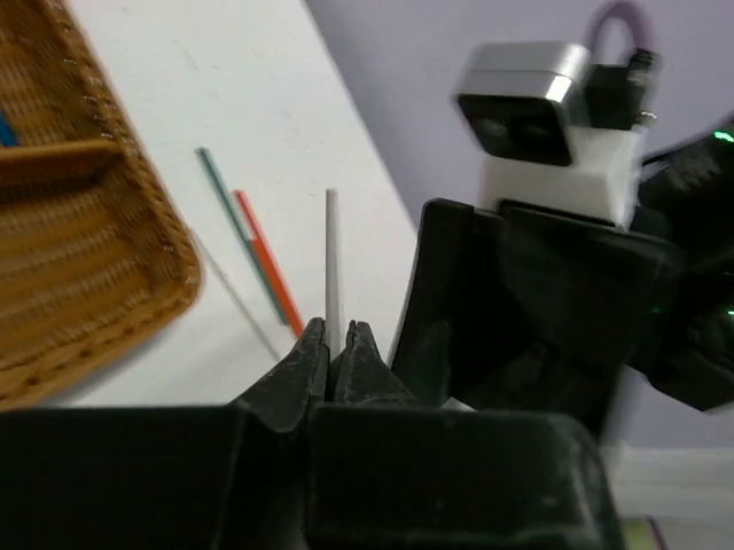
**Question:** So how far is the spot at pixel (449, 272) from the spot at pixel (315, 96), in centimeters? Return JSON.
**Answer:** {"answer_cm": 50.3}

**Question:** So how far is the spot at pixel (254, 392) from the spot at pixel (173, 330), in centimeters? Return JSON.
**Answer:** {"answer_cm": 29.9}

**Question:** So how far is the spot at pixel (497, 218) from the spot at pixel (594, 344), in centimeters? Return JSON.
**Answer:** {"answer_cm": 6.0}

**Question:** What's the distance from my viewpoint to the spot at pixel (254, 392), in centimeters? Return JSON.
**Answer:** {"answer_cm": 8.7}

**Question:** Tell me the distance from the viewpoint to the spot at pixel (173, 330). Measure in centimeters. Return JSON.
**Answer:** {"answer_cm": 35.7}

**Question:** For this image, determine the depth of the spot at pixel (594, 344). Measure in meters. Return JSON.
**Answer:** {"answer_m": 0.152}

